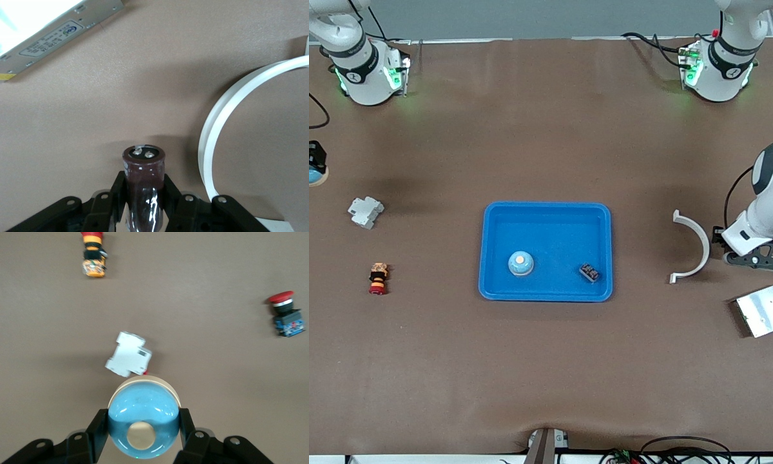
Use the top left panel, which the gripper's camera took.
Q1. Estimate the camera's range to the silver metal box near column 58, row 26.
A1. approx. 12.7 centimetres

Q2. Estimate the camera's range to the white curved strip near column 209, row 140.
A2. approx. 14.6 centimetres

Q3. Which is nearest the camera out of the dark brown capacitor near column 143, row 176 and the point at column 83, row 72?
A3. the dark brown capacitor near column 143, row 176

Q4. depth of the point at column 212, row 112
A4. approx. 15.9 centimetres

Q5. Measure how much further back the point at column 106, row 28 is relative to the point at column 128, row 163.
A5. approx. 2.8 centimetres

